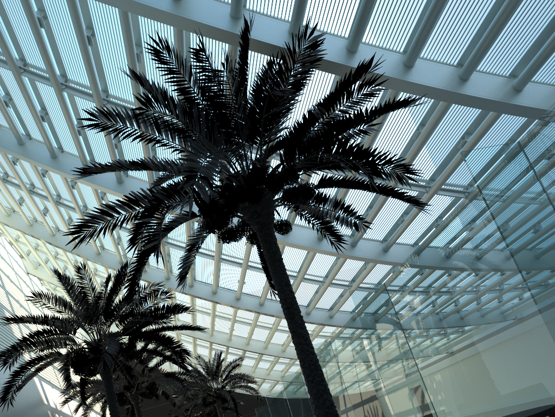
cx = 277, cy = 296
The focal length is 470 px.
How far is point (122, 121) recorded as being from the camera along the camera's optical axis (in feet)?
20.5

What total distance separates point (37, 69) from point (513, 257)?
36.1 feet

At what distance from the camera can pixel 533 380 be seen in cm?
402

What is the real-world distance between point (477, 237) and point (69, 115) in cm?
1014

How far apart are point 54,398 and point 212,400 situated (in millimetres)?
9159

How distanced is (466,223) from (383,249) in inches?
362

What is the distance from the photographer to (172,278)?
1867 cm

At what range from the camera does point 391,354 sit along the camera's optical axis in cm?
588

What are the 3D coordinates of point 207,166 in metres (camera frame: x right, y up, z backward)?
(-0.77, 1.43, -5.20)

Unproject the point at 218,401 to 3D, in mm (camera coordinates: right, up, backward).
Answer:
(-3030, -5398, -24351)

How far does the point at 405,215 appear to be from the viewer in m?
12.2

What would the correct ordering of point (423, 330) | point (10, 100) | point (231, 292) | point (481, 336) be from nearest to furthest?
point (481, 336)
point (423, 330)
point (10, 100)
point (231, 292)

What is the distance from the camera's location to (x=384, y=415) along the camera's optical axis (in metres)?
7.19

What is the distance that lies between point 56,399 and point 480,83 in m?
16.0

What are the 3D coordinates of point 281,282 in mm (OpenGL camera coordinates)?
(57, 194, -6579)

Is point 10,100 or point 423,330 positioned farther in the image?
point 10,100

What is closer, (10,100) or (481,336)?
(481,336)

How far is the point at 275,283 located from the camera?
21.8 ft

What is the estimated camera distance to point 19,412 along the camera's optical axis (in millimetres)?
11916

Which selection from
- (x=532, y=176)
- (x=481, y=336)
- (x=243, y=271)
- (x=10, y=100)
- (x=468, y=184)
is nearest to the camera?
(x=532, y=176)

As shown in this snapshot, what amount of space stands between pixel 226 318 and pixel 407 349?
53.4 feet

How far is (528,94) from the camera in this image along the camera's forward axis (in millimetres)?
7880

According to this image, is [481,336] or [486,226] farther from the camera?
[481,336]
